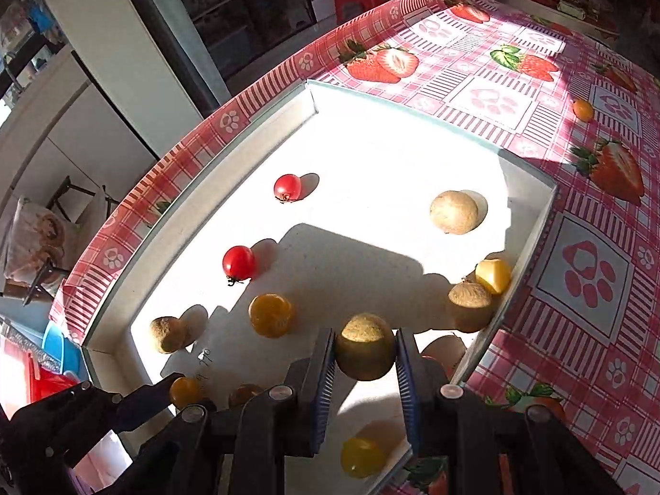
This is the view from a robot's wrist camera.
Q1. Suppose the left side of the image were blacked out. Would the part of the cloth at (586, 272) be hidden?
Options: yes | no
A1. no

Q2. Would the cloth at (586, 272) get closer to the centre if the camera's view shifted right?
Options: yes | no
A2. yes

